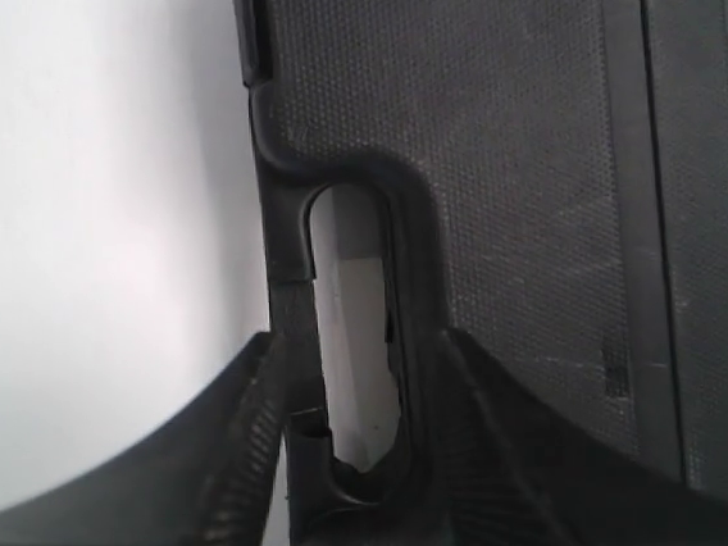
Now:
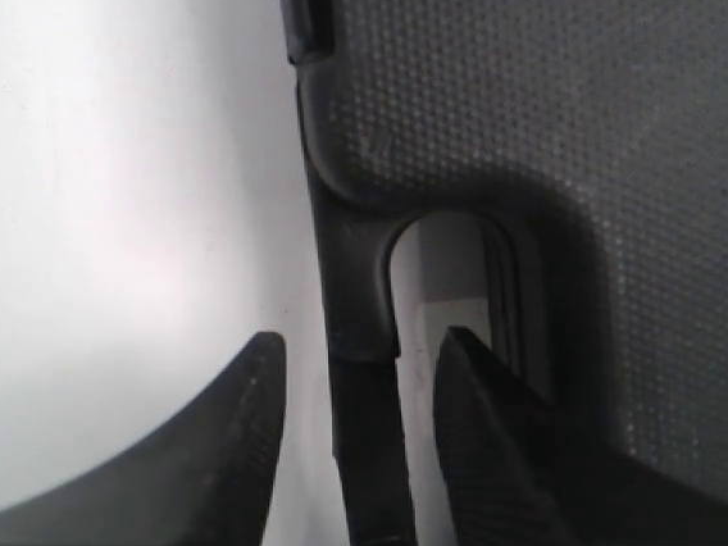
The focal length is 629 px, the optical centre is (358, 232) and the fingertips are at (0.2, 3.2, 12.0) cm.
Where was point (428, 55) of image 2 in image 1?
[328, 81]
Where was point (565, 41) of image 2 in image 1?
[409, 76]
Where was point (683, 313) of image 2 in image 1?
[484, 240]
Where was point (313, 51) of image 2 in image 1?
[259, 77]
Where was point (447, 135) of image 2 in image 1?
[341, 128]
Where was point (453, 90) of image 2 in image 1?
[343, 102]
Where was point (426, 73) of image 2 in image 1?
[327, 91]
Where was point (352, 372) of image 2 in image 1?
[283, 287]
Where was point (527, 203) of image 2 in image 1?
[390, 171]
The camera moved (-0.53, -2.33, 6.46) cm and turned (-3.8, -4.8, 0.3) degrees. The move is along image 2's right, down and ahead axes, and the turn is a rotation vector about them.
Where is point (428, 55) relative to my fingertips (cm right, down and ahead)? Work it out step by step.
Same point in image 1: (328, 81)
Lens distortion: small
With the camera's turn undone = (328, 81) rotated by (3.8, 4.8, -0.3) degrees = (380, 36)
Shift in x = 380 − 428 = -48 px
Pixels from centre = 380 − 358 = 22 px
Depth = (focal length × move right − pixels from centre × move ahead) ÷ shift = (629 × (-0.53) − 22 × 6.46) ÷ (-48) = (-333.37 − 142.12) ÷ (-48) = -475.49 ÷ (-48) = 9.9 cm
Right of the camera = (x − centre x) × depth ÷ focal length = (428 − 358) × 9.9 ÷ 629 = 1.1 cm
Down from the camera = (y − centre y) × depth ÷ focal length = (55 − 232) × 9.9 ÷ 629 = -2.8 cm
Offset = (right, down, depth) − fingertips = (1.1, -2.8, 9.9) − (0.2, 3.2, 12.0) = (0.9, -6.0, -2.1) cm
Between the fingers? no
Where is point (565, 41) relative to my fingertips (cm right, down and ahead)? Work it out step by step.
Same point in image 1: (409, 76)
Lens distortion: small
With the camera's turn undone = (409, 76) rotated by (3.8, 4.8, -0.3) degrees = (463, 29)
Shift in x = 463 − 565 = -102 px
Pixels from centre = 463 − 358 = 105 px
Depth = (focal length × move right − pixels from centre × move ahead) ÷ shift = (629 × (-0.53) − 105 × 6.46) ÷ (-102) = (-333.37 − 678.3) ÷ (-102) = -1011.67 ÷ (-102) = 9.9 cm
Right of the camera = (x − centre x) × depth ÷ focal length = (565 − 358) × 9.9 ÷ 629 = 3.3 cm
Down from the camera = (y − centre y) × depth ÷ focal length = (41 − 232) × 9.9 ÷ 629 = -3.0 cm
Offset = (right, down, depth) − fingertips = (3.3, -3.0, 9.9) − (0.2, 3.2, 12.0) = (3.1, -6.2, -2.1) cm
Between the fingers? no
